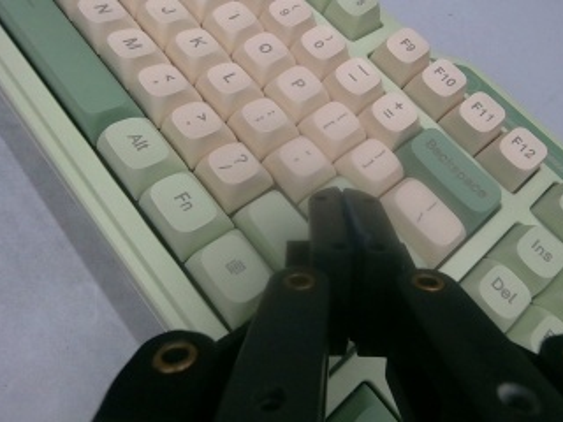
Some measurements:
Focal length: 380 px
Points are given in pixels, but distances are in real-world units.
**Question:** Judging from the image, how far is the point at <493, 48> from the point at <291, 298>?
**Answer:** 22.8 cm.

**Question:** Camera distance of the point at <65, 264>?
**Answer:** 12.2 cm.

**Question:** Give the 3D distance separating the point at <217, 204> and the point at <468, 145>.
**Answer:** 9.1 cm.

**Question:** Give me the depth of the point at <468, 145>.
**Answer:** 13.2 cm.

